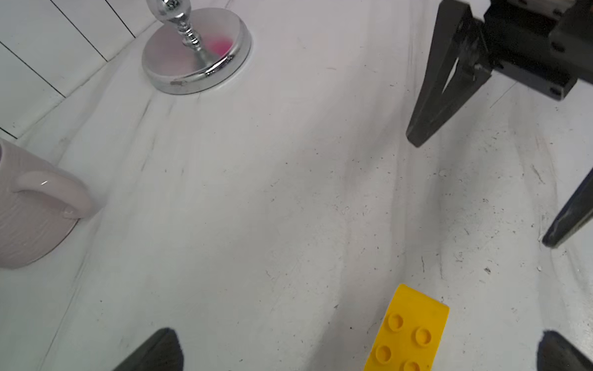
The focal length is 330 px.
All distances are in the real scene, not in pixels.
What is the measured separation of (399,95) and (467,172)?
115 millimetres

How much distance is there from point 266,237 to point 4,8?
0.43 meters

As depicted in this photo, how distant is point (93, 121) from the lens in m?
0.46

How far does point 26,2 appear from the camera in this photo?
47.6 centimetres

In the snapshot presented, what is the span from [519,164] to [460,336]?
0.16 m

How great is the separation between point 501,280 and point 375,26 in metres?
0.33

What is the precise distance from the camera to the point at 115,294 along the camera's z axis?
0.34m

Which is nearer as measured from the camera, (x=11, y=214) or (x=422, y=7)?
(x=11, y=214)

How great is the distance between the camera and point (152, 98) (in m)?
0.46

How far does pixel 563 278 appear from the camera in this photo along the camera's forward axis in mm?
240

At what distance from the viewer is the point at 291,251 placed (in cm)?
31.6

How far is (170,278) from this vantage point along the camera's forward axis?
13.28 inches

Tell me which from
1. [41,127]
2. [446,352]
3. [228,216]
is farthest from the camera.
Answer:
[41,127]

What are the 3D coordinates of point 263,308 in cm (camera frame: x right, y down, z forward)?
(-2.3, 9.5, 30.0)

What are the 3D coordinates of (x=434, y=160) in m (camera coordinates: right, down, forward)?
(0.140, -0.023, 0.316)

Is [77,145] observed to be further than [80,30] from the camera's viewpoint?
No

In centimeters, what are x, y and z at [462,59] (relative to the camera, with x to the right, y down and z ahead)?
(10.2, -7.2, 18.4)

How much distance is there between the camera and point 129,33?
572 mm

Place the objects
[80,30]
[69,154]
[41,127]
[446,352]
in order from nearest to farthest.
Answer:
[446,352], [69,154], [41,127], [80,30]

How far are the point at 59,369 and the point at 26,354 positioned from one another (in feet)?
0.12

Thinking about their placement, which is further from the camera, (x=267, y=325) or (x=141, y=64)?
(x=141, y=64)

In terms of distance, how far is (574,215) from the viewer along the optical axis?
0.420 feet

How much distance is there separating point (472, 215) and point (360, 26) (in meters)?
0.28
